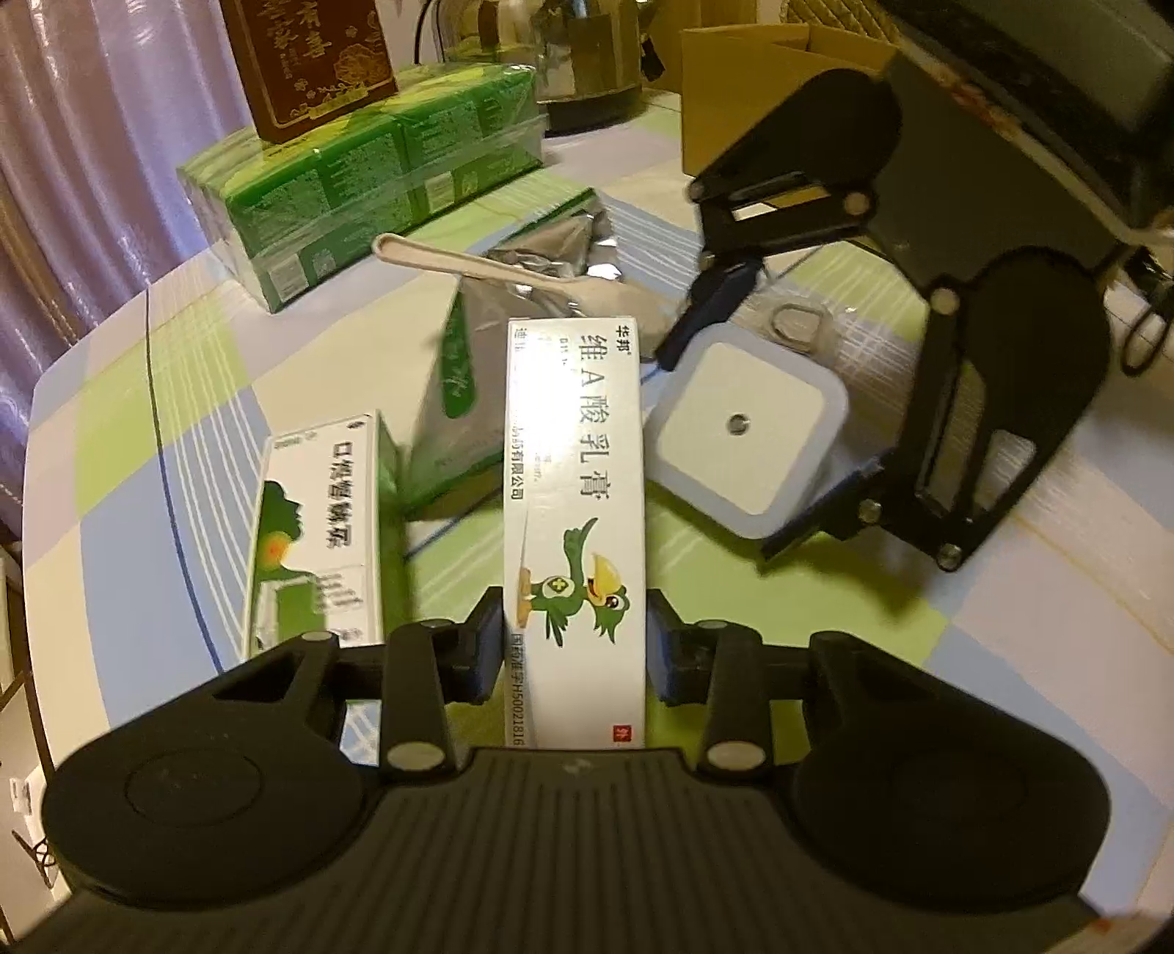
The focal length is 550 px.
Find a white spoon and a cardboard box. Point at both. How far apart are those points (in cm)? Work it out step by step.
White spoon: at (596, 296), depth: about 22.9 cm
Cardboard box: at (572, 581), depth: about 13.5 cm
Offset across the image: about 10.3 cm
Depth offset = 22.9 - 13.5 = 9.4 cm
Distance = sqrt(offset across the image^2 + depth offset^2) = sqrt(10.3^2 + 9.4^2) = 13.9 cm
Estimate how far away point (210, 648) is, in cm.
17.6
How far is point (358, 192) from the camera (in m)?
0.302
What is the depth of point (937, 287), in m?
0.114
